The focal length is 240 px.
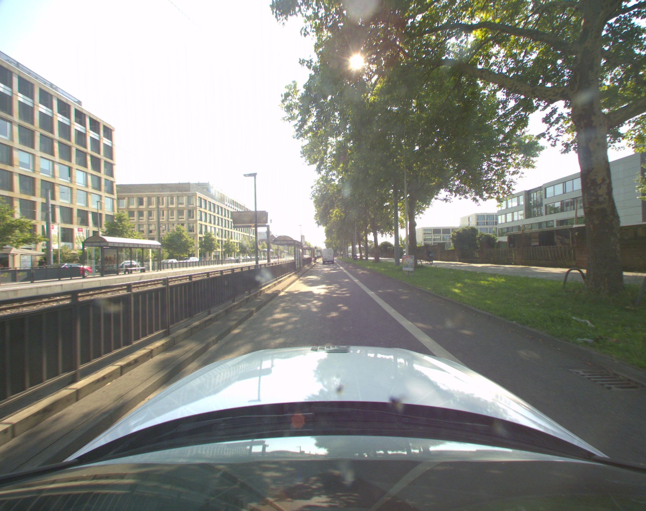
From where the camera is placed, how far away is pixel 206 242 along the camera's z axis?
191 feet

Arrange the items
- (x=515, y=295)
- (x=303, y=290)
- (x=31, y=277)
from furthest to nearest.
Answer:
(x=31, y=277), (x=303, y=290), (x=515, y=295)

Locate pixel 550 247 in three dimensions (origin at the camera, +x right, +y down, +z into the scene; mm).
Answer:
(15404, -469, 16663)

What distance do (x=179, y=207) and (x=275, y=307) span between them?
71.8 meters

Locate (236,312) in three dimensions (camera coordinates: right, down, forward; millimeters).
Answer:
(-2354, 1492, 6262)

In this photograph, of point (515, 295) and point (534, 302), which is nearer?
point (534, 302)

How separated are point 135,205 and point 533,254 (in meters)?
84.2

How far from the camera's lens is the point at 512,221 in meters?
64.8

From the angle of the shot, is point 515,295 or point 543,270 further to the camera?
point 543,270

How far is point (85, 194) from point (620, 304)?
226ft

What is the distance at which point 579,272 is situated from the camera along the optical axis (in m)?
5.96

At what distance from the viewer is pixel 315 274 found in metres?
19.5

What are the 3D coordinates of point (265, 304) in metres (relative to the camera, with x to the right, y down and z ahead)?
(-1.99, 1.59, 7.75)

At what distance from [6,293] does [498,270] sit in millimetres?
25475

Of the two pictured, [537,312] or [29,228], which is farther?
[29,228]

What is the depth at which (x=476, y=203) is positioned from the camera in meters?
19.6

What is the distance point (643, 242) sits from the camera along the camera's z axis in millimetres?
11901

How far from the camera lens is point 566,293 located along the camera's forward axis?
648 centimetres

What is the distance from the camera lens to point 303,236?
29.7m

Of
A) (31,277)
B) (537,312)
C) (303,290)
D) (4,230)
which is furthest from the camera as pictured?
(4,230)

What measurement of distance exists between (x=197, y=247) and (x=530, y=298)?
238 ft

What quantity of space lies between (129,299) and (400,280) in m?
10.6

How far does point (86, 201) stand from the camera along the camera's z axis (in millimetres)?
46969
